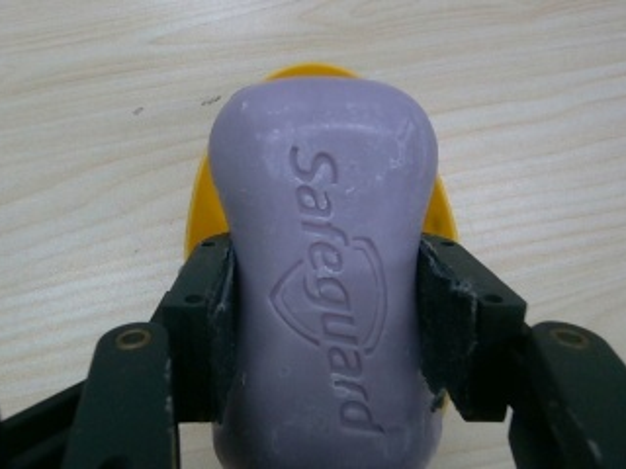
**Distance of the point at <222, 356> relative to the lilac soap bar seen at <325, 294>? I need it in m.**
0.023 metres.

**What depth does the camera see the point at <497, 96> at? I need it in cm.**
20.3 centimetres.

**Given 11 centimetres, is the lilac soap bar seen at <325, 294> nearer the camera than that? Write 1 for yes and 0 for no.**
1

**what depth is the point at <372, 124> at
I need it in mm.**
82 millimetres.

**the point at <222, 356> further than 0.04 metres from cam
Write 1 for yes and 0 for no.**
1

